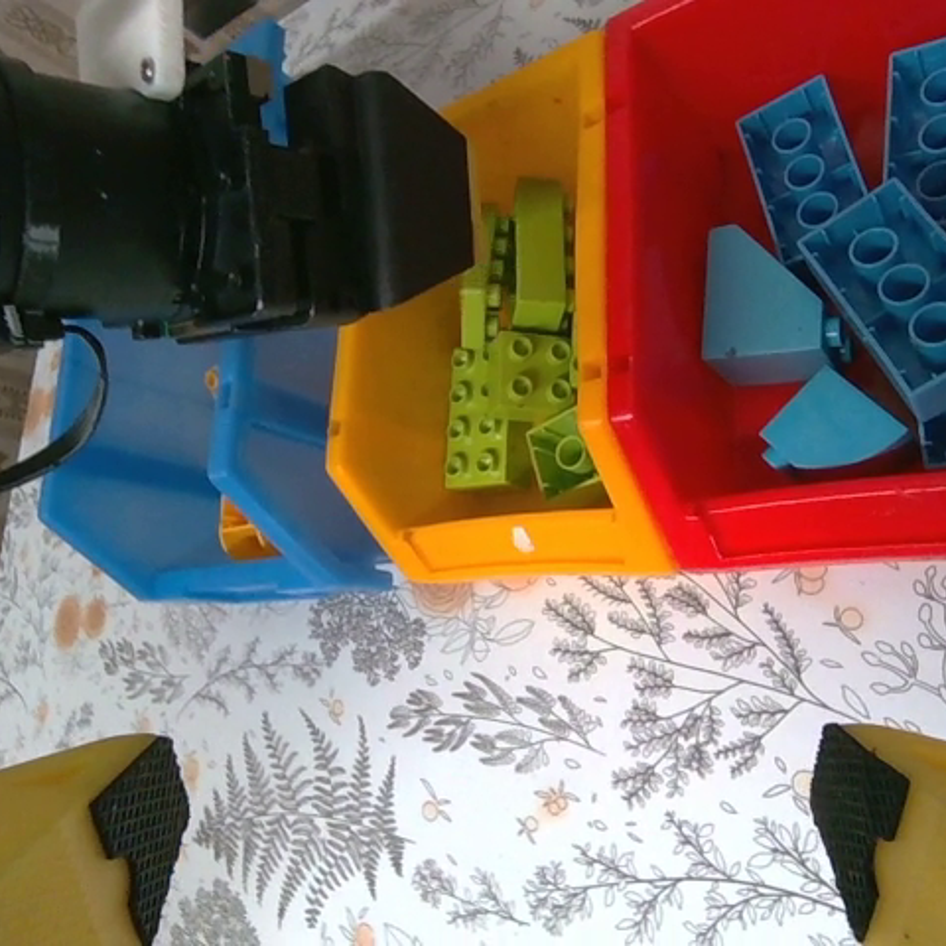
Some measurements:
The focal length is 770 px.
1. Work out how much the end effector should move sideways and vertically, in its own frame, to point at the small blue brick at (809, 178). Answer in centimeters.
11.0cm to the right; 5.2cm up.
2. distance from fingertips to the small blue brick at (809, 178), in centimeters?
24.1cm.
